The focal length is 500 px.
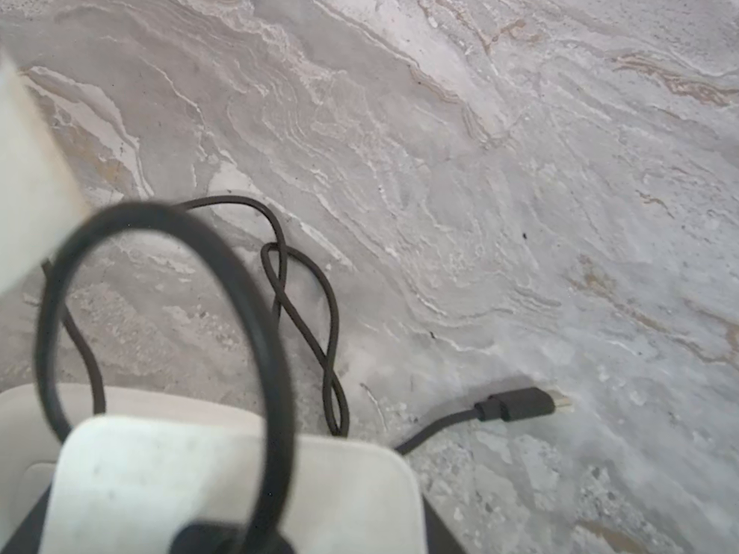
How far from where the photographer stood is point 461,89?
23.7cm

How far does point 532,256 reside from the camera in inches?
8.64

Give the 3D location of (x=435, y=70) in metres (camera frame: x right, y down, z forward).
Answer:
(0.027, -0.087, 0.236)

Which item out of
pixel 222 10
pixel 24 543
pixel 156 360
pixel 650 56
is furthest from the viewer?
pixel 650 56

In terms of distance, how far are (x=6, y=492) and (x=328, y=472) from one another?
0.085 meters

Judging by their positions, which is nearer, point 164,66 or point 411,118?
point 164,66

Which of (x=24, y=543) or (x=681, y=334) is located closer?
(x=24, y=543)

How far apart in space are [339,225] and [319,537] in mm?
132

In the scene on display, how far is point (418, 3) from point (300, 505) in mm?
233

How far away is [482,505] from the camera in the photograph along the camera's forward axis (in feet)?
0.596

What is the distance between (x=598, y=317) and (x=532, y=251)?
0.099 feet

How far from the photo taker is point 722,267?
24.6 centimetres

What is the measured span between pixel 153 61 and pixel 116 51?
0.055 feet

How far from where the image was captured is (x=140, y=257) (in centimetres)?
16.4

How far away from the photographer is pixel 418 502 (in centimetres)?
8.2

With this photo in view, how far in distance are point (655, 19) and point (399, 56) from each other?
0.450 ft

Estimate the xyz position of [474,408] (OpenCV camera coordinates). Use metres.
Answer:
(0.031, 0.039, 0.187)

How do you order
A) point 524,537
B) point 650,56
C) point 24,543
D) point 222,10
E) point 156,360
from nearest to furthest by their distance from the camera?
1. point 24,543
2. point 156,360
3. point 524,537
4. point 222,10
5. point 650,56

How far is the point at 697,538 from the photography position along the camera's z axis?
20.4 centimetres

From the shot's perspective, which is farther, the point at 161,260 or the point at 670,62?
the point at 670,62

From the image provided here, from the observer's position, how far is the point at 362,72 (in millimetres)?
223

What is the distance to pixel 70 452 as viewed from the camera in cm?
6.8

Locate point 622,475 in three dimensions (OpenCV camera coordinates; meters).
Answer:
(0.075, 0.058, 0.202)
